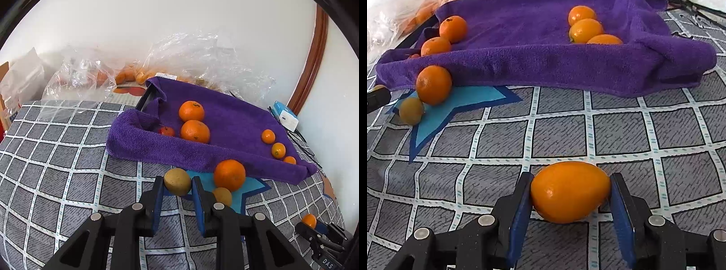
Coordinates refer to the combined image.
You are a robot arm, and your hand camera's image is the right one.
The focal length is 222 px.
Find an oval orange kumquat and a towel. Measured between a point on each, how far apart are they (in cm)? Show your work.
Oval orange kumquat: pixel (570, 191), depth ≈ 9.7 cm
Towel: pixel (531, 46), depth ≈ 17.0 cm
Offset in the image plane ≈ 9.8 cm
Depth offset = 17.0 - 9.7 = 7.3 cm
Total distance = sqrt(offset in the image plane^2 + depth offset^2) = sqrt(9.8^2 + 7.3^2) = 12.2 cm
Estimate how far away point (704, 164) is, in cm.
12.4
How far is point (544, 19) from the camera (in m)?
0.28
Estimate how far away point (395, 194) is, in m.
0.13
